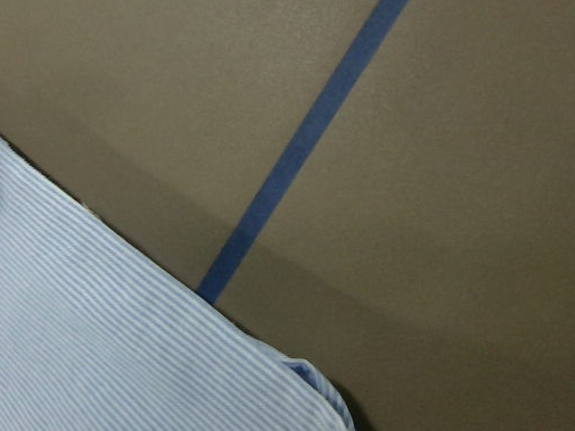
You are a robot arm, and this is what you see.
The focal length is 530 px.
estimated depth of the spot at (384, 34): 19.3cm
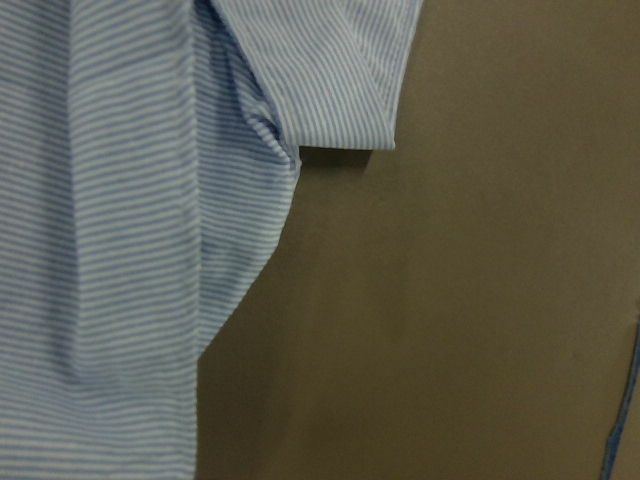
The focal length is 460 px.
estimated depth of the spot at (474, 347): 21.5cm
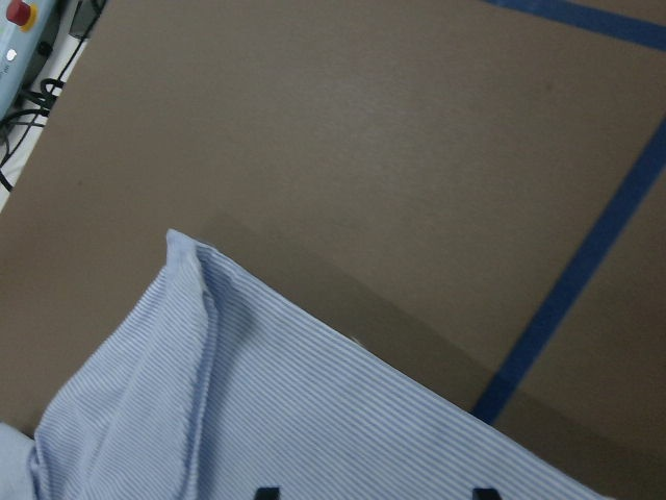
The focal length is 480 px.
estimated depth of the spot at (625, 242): 19.0cm
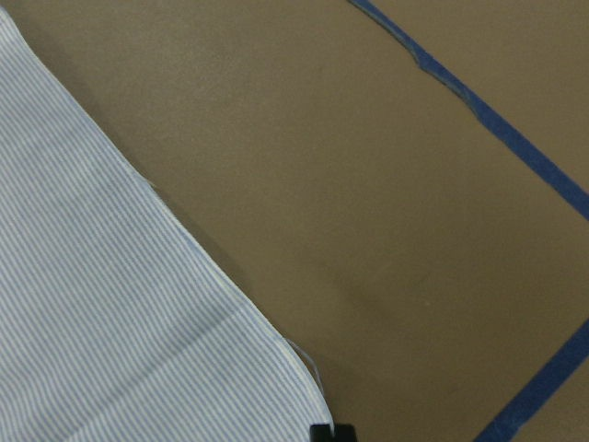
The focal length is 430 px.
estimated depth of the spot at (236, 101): 21.8cm
